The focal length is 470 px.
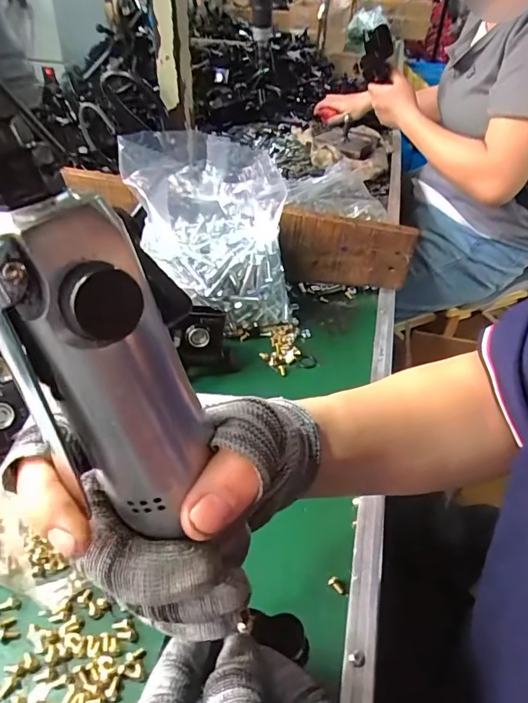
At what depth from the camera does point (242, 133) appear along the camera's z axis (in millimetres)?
1015

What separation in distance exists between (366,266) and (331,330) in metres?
0.09

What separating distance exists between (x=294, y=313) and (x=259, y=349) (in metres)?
0.07

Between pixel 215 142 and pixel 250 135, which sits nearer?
pixel 215 142

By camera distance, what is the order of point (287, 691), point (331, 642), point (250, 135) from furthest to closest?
point (250, 135) > point (331, 642) > point (287, 691)

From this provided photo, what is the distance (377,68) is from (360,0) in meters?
1.83

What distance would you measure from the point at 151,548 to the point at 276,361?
1.058 feet

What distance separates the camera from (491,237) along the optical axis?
0.84 meters

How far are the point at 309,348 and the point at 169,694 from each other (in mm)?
347

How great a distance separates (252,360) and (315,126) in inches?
31.46

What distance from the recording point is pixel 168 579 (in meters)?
0.15

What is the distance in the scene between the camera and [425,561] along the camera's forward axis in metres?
0.38

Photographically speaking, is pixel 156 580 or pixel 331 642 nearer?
pixel 156 580

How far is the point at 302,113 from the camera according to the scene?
112.9 centimetres

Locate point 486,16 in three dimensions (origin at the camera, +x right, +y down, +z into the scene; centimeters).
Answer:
(36.2, -54.5, 76.6)

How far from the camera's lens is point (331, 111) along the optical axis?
110.2 cm

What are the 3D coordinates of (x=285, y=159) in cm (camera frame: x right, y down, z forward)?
(4.2, -36.5, 89.4)

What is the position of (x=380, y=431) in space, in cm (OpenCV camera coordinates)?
(6.4, 4.4, 26.0)

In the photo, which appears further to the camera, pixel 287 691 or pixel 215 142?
pixel 215 142

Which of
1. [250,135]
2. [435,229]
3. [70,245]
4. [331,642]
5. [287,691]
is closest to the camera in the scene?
[70,245]

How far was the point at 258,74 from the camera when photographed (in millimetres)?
1206

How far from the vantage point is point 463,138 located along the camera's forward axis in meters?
0.77

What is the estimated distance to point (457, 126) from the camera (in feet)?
2.56
